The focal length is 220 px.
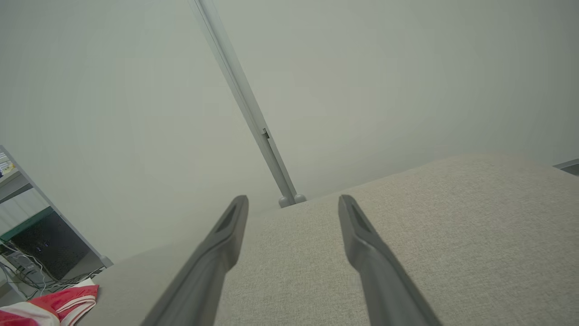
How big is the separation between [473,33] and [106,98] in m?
1.102

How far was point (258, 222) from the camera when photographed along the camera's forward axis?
1.597 feet

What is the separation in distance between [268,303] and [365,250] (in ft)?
0.799

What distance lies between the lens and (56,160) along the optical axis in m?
0.852

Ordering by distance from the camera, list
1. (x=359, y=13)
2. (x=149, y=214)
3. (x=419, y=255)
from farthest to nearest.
(x=149, y=214) > (x=359, y=13) > (x=419, y=255)

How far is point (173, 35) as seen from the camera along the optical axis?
0.632 meters

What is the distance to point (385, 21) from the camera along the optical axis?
0.557 meters

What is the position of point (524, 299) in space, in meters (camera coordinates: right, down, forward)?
(0.206, 0.103, 0.183)

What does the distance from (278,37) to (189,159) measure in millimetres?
500

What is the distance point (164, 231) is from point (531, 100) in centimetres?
136.5

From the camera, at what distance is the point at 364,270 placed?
79 mm

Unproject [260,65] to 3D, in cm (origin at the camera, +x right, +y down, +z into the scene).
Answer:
(-8.4, -33.4, 63.8)

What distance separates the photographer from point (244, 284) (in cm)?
32.4

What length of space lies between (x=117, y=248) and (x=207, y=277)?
4.273 ft

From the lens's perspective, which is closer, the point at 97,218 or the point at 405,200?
the point at 405,200

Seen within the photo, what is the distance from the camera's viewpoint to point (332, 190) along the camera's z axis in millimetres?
795

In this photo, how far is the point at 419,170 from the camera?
0.442 meters

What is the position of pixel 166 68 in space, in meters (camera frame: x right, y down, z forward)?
(-0.376, -0.347, 0.673)

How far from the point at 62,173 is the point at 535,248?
4.448 ft

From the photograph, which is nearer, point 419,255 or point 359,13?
point 419,255

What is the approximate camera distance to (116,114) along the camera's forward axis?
752 mm

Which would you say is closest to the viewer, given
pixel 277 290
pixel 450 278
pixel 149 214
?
pixel 450 278

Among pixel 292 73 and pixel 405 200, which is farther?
pixel 292 73
